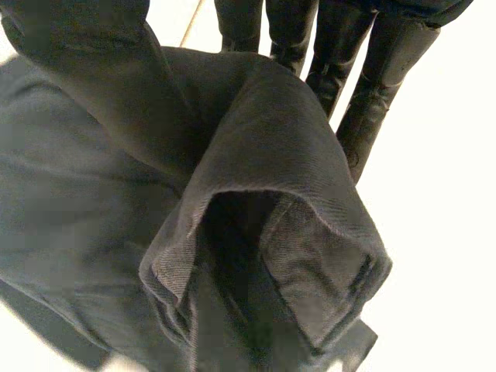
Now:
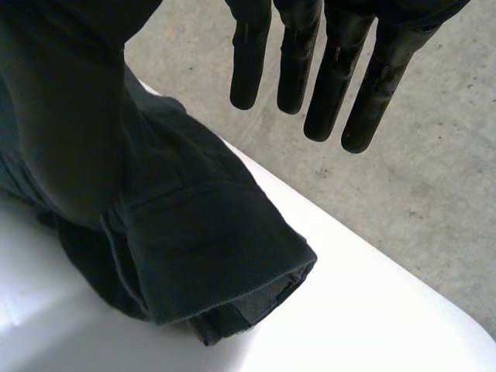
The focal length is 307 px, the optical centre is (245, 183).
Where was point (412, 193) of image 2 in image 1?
out of view
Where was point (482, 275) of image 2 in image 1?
out of view
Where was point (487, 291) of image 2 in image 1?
out of view
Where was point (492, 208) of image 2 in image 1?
out of view
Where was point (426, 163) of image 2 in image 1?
out of view
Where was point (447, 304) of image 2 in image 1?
out of view
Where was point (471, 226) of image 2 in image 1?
out of view
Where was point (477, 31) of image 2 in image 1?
out of view
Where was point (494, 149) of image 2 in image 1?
out of view
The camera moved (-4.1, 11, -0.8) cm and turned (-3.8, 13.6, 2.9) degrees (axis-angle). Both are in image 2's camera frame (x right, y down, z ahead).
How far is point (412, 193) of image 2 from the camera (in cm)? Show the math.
Same point in image 1: out of view, so can't triangulate
Depth: about 64.0 cm
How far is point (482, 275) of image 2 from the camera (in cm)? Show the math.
Same point in image 1: out of view, so can't triangulate
Depth: about 61.6 cm
